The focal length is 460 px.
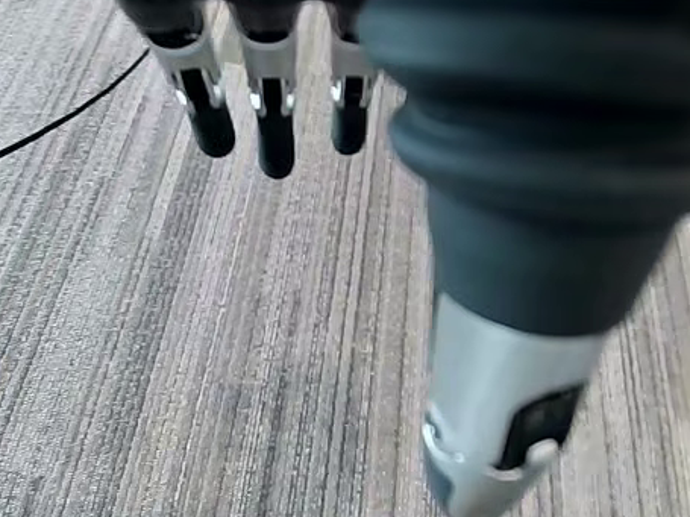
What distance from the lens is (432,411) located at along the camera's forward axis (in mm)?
92

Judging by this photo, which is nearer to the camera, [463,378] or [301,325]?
[463,378]

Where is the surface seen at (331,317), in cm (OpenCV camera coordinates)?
(-1.2, 5.5, 42.7)

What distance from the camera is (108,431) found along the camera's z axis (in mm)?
382

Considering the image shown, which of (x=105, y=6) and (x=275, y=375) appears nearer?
(x=275, y=375)

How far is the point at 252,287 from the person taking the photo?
0.434 meters

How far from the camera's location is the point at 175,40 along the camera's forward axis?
4.36 inches

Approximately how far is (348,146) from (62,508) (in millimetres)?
391

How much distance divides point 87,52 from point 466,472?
25.19 inches

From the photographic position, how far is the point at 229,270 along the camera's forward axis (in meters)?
0.439

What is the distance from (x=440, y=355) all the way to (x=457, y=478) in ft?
0.101

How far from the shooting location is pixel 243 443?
1.255 ft

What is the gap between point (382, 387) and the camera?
0.407m

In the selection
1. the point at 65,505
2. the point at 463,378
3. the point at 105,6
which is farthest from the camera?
the point at 105,6

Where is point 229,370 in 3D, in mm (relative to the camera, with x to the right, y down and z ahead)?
(-101, 99, 403)

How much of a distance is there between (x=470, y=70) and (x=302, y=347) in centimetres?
38.6

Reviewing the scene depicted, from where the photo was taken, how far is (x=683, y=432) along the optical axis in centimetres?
42.2

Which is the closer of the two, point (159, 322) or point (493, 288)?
point (493, 288)

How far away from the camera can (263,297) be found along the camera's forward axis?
43.0 centimetres

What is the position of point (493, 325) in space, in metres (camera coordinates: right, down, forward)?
(0.021, 0.009, 0.066)

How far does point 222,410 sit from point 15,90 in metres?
0.446

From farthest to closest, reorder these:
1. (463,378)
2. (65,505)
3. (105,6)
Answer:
(105,6) → (65,505) → (463,378)
